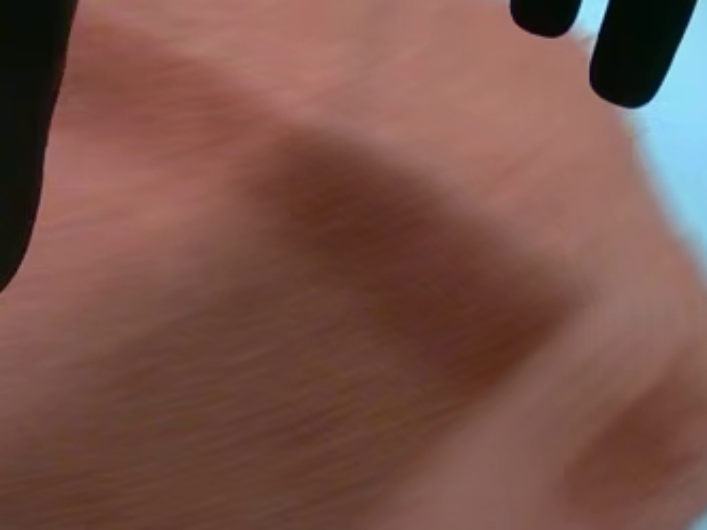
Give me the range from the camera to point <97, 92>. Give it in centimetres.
Roughly 25.1 centimetres.

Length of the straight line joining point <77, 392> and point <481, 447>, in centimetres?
Roughly 11.1 centimetres in a straight line.

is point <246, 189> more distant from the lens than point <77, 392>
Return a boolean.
true

